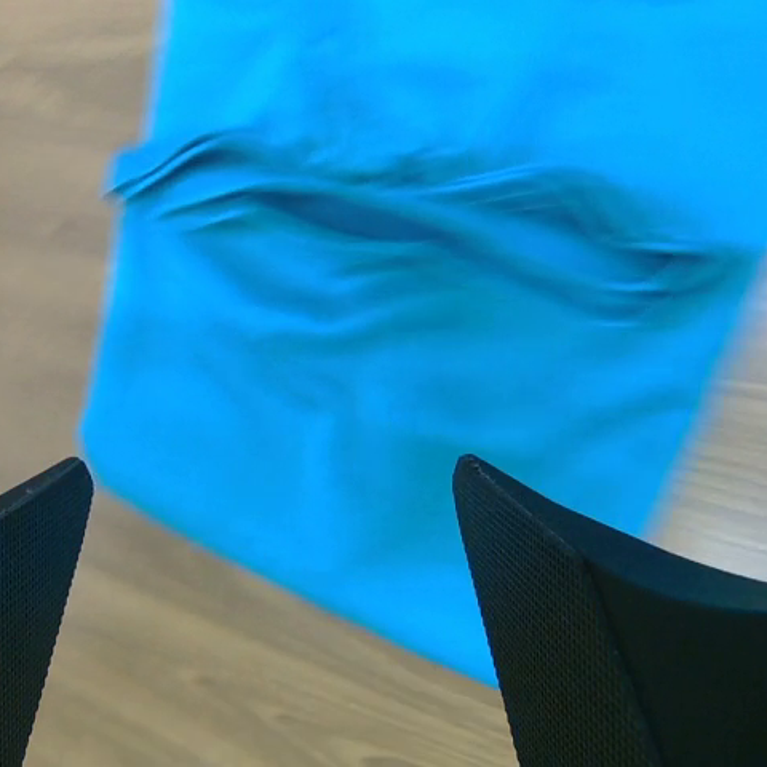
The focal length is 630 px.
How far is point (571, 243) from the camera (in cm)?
20.4
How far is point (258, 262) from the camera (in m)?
0.250
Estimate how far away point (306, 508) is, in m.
0.248
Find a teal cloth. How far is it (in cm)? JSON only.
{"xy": [433, 230], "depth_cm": 21.9}
